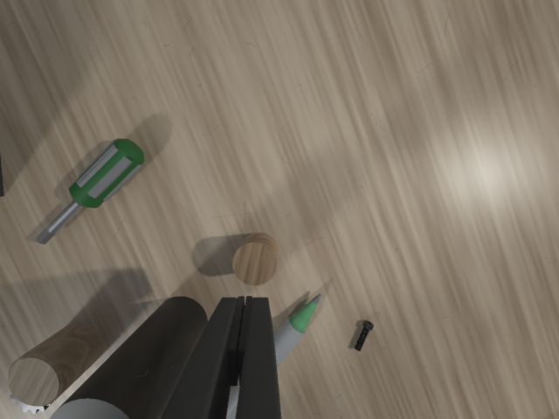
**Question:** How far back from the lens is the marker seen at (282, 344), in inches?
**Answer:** 6.6

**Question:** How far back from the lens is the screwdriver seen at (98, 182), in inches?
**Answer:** 6.2

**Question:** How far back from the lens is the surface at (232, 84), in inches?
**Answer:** 6.5

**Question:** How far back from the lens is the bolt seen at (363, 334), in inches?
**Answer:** 6.9

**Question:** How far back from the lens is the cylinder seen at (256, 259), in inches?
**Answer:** 5.9

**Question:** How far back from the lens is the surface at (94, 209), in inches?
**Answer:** 6.9

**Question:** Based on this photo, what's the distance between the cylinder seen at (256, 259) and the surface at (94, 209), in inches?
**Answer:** 4.2

